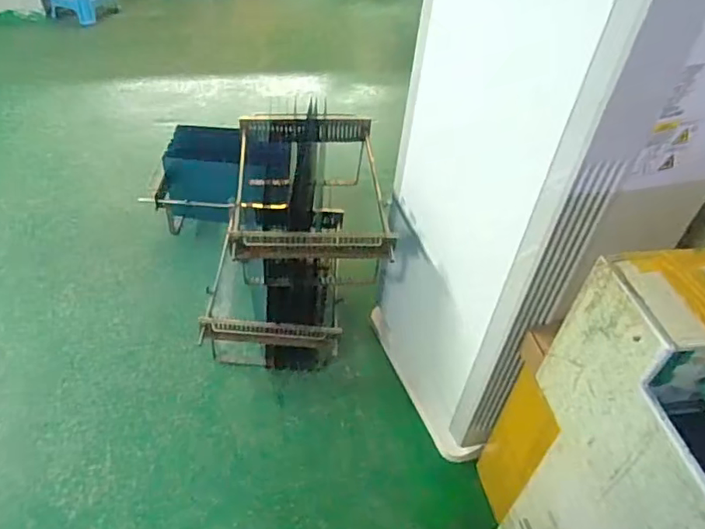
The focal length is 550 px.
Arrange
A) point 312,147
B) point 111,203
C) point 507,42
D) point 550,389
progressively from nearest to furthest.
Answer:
point 550,389 < point 507,42 < point 312,147 < point 111,203

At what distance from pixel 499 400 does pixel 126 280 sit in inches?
52.96

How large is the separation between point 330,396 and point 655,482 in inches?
46.70

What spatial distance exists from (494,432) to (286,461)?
0.574 metres

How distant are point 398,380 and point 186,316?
73.9 cm

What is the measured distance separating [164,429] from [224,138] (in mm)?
1070

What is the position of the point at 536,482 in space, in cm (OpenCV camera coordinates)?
(29.0, 34.5, 93.1)

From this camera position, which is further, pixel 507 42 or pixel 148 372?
pixel 148 372

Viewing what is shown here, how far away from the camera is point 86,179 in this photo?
2.339 m

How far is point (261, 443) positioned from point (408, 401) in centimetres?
46.9

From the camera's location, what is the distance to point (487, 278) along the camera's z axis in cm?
126.3

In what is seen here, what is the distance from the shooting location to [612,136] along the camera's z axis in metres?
0.917

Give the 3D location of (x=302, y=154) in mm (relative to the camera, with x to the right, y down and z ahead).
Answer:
(-165, -360, 1792)

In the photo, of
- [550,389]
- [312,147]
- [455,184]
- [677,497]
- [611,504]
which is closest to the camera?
[677,497]

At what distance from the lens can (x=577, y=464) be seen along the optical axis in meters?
0.795

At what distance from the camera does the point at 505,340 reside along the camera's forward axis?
1.277 m

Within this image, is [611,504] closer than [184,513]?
Yes

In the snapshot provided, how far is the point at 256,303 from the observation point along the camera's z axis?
6.275 ft

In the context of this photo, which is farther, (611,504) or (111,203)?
(111,203)

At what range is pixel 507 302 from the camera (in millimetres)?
1223

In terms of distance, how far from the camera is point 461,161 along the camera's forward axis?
4.052ft

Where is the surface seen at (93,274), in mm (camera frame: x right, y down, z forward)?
(-963, 38, 1977)

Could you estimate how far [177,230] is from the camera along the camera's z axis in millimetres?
2134
